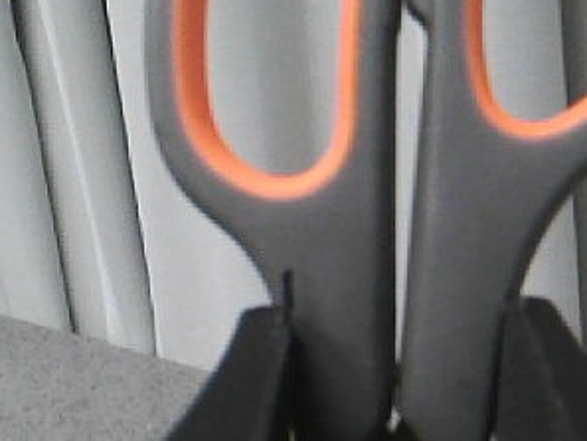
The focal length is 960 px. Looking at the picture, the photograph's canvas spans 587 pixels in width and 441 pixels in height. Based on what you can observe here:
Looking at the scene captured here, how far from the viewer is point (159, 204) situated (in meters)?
0.560

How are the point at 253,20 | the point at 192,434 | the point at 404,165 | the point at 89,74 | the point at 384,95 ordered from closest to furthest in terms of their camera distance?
the point at 192,434
the point at 384,95
the point at 404,165
the point at 253,20
the point at 89,74

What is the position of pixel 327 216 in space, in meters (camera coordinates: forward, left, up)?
(0.116, -0.004, 0.000)

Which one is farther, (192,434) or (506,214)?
(506,214)

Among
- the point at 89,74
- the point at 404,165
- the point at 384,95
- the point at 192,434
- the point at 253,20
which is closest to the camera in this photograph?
the point at 192,434

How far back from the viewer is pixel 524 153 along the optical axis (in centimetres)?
11.7

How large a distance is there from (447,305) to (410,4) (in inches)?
1.49

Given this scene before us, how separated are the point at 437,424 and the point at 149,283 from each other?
484 millimetres

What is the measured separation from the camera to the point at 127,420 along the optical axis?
0.548 meters

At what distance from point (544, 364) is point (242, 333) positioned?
0.033 m

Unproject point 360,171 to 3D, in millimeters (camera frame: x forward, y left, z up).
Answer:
(115, -8, 6)

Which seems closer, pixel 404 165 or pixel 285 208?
pixel 285 208

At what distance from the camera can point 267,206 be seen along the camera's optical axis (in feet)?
0.389

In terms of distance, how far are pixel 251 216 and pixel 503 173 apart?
0.031 metres

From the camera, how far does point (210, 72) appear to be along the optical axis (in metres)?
0.503

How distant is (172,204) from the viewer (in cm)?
55.4

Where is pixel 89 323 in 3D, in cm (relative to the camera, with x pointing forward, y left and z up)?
(64.6, 12.8, -6.4)

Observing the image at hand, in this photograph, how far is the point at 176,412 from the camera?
0.549 metres

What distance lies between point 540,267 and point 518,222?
0.334 meters

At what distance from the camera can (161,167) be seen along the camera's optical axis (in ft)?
1.799

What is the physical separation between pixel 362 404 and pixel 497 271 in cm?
2.2

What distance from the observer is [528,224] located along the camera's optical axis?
11.9cm

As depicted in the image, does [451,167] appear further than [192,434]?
Yes
